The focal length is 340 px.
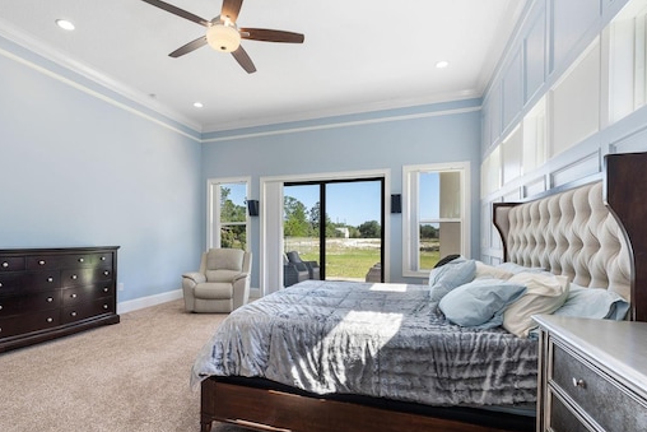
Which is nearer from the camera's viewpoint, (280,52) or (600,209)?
(600,209)

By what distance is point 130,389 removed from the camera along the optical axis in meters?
2.31

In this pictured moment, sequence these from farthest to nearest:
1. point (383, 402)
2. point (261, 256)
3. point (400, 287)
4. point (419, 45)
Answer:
1. point (261, 256)
2. point (419, 45)
3. point (400, 287)
4. point (383, 402)

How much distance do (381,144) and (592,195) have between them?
12.1 ft

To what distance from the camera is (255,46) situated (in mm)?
3701

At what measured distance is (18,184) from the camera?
11.0 feet

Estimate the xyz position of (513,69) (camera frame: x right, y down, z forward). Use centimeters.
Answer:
(174, -135, 335)

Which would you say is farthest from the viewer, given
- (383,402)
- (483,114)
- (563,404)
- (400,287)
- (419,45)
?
(483,114)

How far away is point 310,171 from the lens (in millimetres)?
5710

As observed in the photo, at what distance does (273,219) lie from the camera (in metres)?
5.98

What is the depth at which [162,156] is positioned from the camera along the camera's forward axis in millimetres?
5358

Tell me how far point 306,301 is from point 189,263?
434cm

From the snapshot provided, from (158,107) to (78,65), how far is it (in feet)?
4.39

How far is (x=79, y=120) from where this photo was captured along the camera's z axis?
4031 millimetres

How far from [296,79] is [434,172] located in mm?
2412

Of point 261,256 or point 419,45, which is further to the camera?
point 261,256

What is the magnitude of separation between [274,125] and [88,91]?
275cm

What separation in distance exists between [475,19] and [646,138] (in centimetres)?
245

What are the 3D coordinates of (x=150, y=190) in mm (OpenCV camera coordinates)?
(-2694, -390, 5094)

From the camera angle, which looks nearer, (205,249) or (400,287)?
(400,287)

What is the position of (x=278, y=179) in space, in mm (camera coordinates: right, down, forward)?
(-811, -631, 5871)

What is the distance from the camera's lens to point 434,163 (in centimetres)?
510

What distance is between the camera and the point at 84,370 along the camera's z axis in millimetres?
2608
